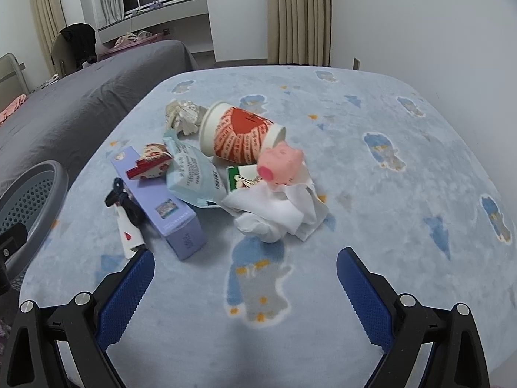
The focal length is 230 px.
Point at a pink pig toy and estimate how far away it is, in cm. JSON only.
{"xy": [282, 161], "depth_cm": 18.9}
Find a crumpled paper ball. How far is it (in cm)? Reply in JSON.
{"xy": [182, 116], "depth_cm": 29.6}
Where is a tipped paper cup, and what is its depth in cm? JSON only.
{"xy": [241, 138], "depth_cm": 23.2}
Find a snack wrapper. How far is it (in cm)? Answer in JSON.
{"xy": [150, 161], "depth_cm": 18.6}
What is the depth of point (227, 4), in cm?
147.7
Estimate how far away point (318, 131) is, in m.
0.312
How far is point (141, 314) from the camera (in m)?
0.160
